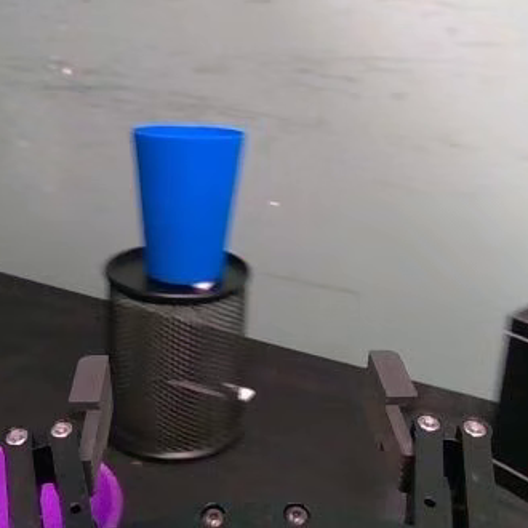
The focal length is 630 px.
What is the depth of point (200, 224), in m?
0.336
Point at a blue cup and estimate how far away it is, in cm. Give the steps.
Pixel: (188, 162)
Edges: (141, 204), (231, 204)
Size in pixels = 231 - 141 = 90 px
True size ≈ 4.8 cm
Distance = focal length * true size / size in pixels = 630 * 4.8 / 90 = 33.6 cm
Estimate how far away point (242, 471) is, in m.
0.340
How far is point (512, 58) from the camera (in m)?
0.616
